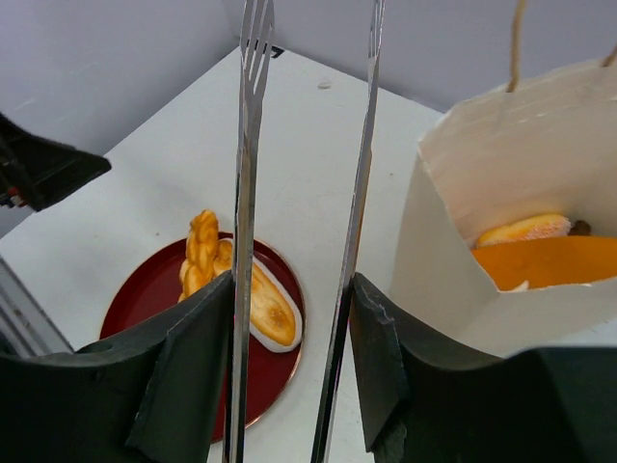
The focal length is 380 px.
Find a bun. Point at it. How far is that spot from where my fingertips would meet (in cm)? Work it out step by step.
Where the fingertips would meet: pixel (292, 279), depth ≈ 14.9 cm
Bun: pixel (525, 230), depth ≈ 45.9 cm
Forward = object depth - fingertip depth = 45.9 - 14.9 = 31.0 cm
Right of the fingertips ≈ 27.2 cm
Down from the fingertips ≈ -2.5 cm
Distance = √(forward² + right² + down²) = √(31.0² + 27.2² + (-2.5)²) = 41.3 cm
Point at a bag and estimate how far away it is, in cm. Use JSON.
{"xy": [464, 222], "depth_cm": 42.8}
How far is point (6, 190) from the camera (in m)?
0.327
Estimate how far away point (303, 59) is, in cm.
82.6
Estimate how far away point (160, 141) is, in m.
0.763
